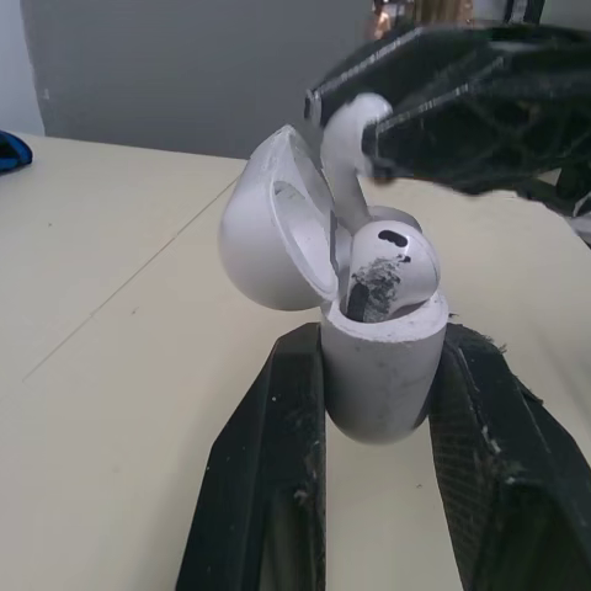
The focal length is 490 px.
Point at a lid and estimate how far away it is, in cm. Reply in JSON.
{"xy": [264, 222], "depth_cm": 6.9}
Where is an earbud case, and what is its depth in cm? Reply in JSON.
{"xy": [382, 395], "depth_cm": 7.5}
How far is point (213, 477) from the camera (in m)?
0.061
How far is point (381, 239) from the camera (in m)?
0.073
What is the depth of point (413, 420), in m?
0.082
